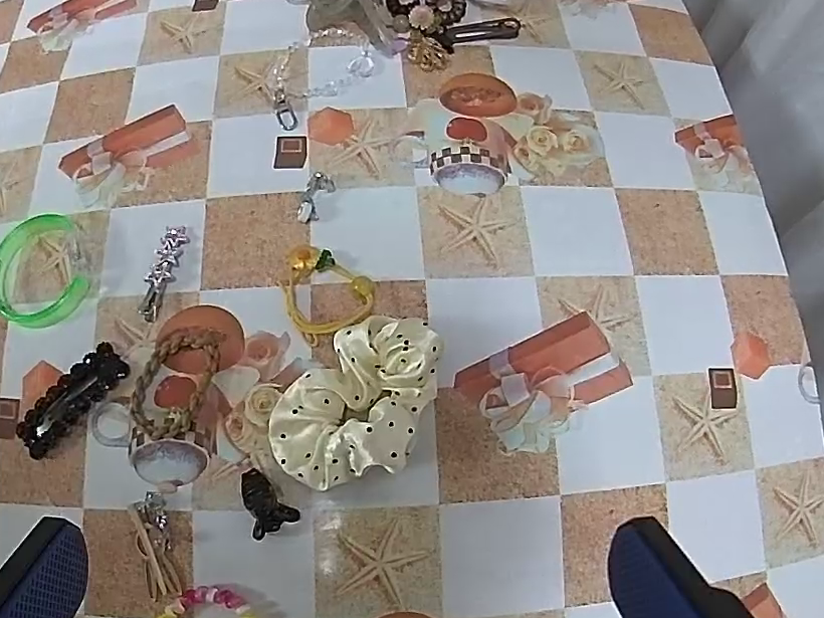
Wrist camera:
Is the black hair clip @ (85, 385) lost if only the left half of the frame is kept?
no

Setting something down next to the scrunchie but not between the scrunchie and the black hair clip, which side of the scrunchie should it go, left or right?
right

